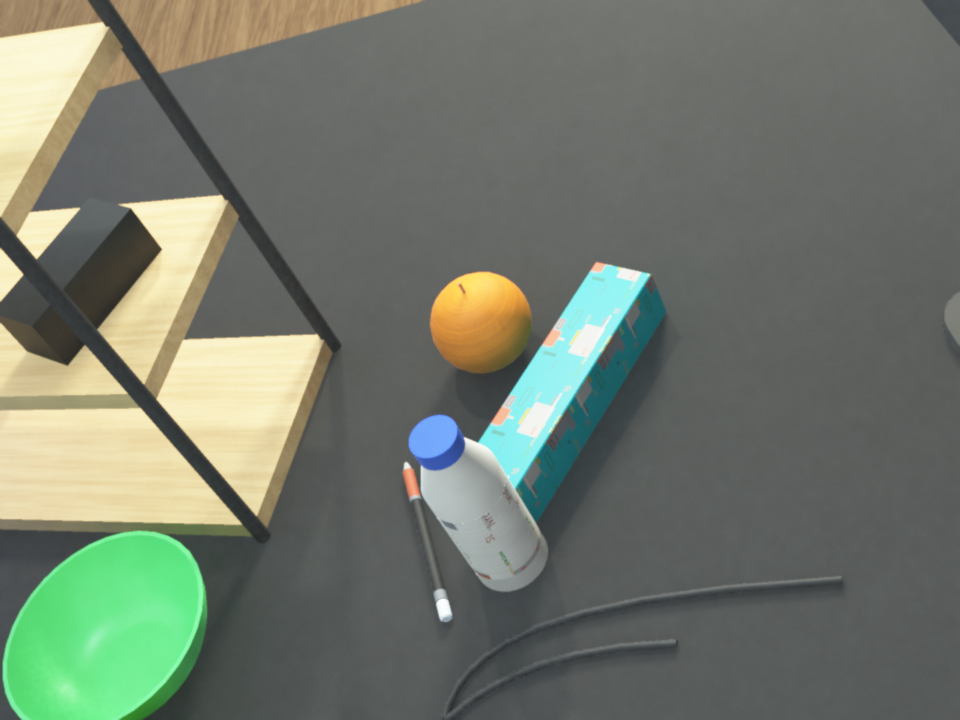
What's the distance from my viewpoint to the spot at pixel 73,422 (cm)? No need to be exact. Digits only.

115

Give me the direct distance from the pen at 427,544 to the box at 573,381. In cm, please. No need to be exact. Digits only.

14

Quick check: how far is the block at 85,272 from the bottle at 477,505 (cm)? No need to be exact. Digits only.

30

